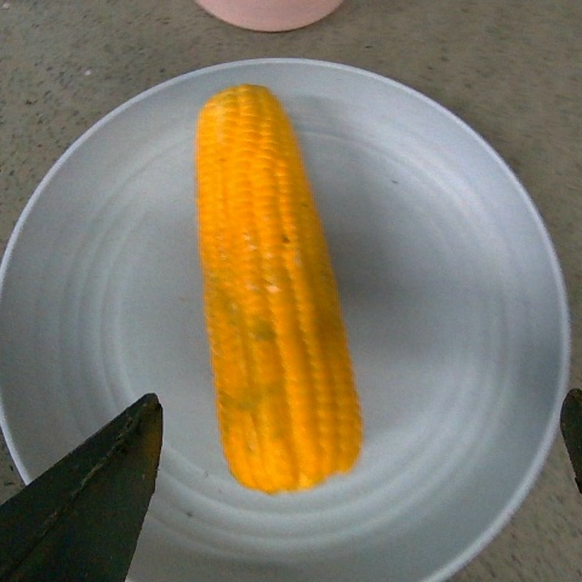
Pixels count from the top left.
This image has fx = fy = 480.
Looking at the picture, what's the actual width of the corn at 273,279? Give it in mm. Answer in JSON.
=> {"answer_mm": 48}
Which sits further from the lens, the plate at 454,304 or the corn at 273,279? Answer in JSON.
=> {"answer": "plate"}
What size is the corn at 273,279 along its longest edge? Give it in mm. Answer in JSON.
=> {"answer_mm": 148}
